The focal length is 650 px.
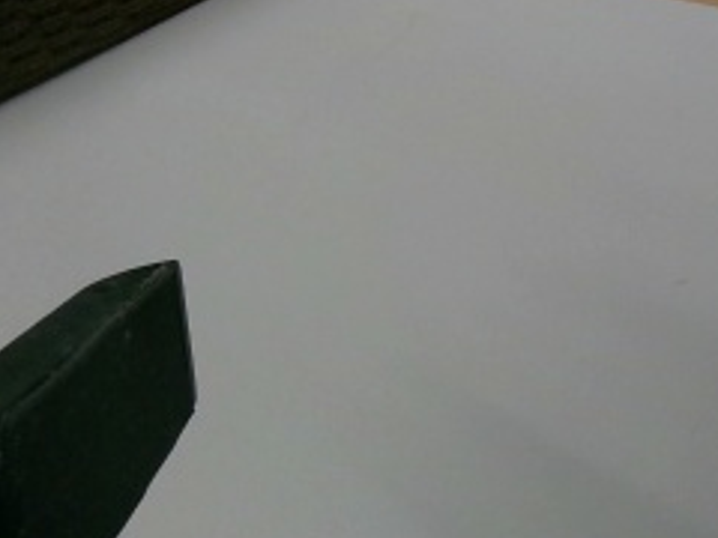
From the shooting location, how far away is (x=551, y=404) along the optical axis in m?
0.207

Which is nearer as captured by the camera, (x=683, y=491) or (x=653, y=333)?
(x=683, y=491)

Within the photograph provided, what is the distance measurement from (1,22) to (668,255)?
1.297 ft

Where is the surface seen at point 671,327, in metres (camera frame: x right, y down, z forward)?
(0.110, 0.021, 0.218)

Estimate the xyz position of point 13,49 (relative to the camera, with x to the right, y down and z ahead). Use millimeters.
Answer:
(-207, -134, 415)

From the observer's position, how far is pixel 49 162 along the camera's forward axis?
0.368 meters

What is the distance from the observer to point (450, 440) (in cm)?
20.7

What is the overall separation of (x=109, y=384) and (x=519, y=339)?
17.3 centimetres

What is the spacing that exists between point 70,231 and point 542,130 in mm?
230

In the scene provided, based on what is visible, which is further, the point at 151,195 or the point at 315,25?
the point at 315,25

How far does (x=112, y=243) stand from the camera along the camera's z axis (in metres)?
0.309

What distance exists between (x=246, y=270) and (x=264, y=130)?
10.5 cm

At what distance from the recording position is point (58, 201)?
1.118 feet

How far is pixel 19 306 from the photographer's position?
29.1cm

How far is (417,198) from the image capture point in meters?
0.292

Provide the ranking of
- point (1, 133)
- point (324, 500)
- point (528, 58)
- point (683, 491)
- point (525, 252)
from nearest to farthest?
point (683, 491) → point (324, 500) → point (525, 252) → point (528, 58) → point (1, 133)

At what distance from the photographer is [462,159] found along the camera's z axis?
305 mm

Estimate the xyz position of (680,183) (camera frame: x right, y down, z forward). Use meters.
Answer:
(0.140, -0.037, 0.266)

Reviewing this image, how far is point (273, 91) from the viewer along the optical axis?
0.383m

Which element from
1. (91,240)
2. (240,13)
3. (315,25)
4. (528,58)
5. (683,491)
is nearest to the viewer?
(683,491)

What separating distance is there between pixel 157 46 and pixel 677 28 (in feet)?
1.100

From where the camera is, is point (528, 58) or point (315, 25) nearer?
point (528, 58)

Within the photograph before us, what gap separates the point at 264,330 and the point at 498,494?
0.108 m
